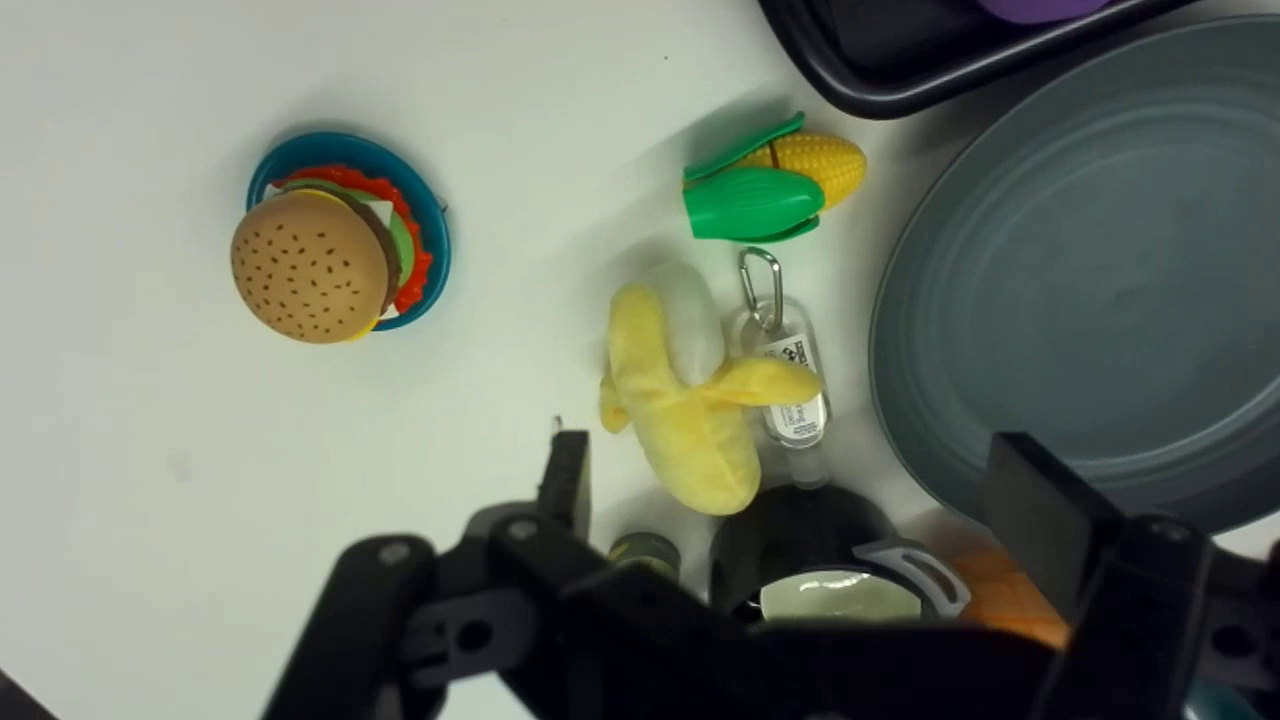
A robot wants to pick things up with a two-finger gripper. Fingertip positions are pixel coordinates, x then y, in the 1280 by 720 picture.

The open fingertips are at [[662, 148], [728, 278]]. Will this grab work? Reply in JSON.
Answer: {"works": false, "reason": "blocked"}

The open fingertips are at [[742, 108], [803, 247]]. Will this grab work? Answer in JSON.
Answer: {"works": true}

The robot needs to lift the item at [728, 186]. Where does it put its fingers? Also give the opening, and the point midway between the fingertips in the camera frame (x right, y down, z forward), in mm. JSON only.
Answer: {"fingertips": [[669, 156], [859, 201]], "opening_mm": 87, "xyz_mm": [54, -81, 324]}

